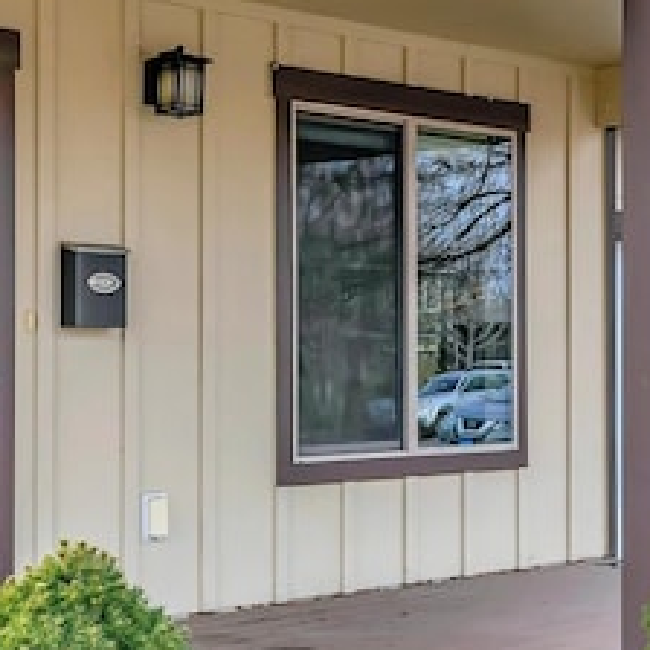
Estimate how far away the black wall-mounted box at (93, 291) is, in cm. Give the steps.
Endpoints: (93, 243), (93, 330)
Physical size ≈ 29.1 cm
Apparent size = 330 - 243 = 87 px
Focal length ≈ 1490 px
Depth = focal length · physical size / apparent size = 1490 · 29.1 / 87 = 498.4 cm
